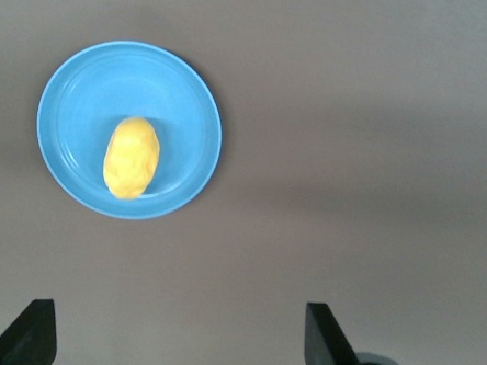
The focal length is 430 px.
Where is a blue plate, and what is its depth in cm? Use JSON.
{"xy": [113, 82], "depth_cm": 45.7}
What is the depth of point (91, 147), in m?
0.479
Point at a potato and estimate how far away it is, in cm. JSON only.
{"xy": [135, 148], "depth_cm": 43.0}
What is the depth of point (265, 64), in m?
0.455
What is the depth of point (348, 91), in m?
0.463
